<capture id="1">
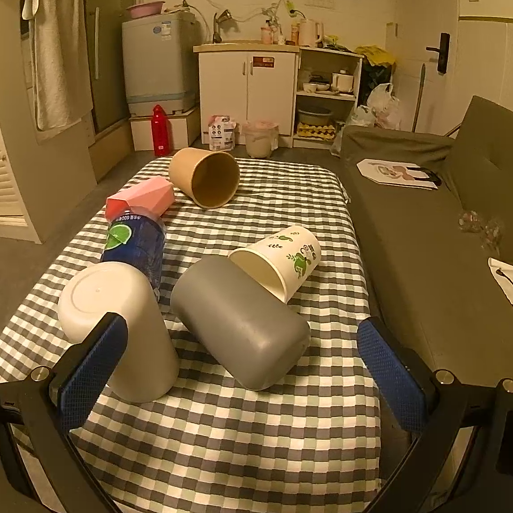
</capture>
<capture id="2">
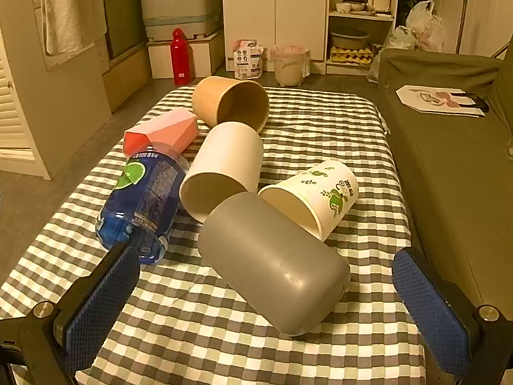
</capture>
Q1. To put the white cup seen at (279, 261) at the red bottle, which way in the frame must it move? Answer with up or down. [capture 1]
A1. up

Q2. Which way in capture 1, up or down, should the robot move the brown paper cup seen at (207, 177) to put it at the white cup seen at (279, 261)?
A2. down

